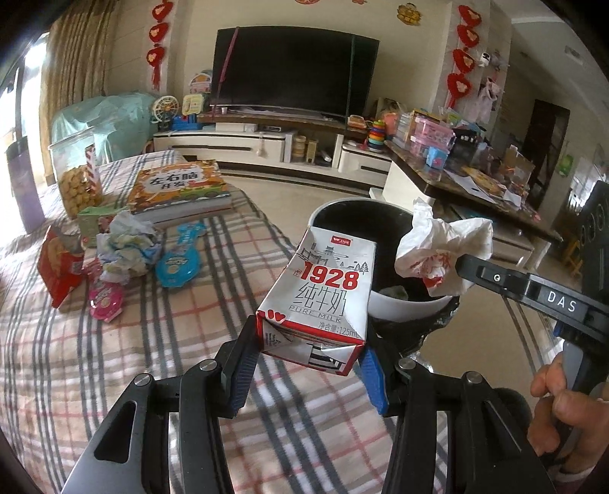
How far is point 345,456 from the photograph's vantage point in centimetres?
11.7

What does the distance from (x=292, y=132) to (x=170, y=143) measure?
1.000 m

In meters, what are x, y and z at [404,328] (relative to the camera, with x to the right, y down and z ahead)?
(0.093, 0.065, 0.206)

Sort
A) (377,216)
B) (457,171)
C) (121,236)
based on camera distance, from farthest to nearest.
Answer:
(457,171) > (377,216) > (121,236)

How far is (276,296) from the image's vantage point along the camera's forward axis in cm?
10.3

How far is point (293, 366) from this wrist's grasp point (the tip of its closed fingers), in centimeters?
6.2

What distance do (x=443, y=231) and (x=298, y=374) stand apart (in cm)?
15.0

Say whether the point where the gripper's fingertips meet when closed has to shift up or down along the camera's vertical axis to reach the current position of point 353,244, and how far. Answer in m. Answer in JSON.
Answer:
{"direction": "up", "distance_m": 0.045}

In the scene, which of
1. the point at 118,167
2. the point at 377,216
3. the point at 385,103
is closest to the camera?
the point at 377,216

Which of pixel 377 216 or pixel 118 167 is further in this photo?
pixel 118 167

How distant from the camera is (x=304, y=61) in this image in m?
1.211

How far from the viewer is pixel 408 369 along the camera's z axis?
0.072 meters

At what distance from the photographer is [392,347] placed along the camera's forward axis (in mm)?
87

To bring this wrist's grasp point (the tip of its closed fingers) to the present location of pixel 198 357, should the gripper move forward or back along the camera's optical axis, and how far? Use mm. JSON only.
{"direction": "forward", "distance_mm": 29}

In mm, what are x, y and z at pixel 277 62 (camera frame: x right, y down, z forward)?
(-221, -1423, 1222)

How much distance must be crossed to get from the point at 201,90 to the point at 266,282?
6.983 ft

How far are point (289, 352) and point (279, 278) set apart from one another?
36 millimetres

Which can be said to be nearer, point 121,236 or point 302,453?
point 302,453

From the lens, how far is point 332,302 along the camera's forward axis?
104 mm

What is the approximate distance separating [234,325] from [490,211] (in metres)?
1.071

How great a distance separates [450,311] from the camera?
0.222 m

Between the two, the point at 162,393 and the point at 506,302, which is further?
the point at 506,302

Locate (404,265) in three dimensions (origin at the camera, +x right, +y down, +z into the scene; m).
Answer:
(0.065, 0.004, 0.150)

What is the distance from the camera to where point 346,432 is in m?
0.130

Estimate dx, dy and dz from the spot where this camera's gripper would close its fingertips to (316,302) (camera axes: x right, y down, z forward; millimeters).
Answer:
(4, -16, -28)

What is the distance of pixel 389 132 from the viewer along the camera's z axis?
1373 millimetres

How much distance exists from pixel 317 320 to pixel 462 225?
0.438 feet
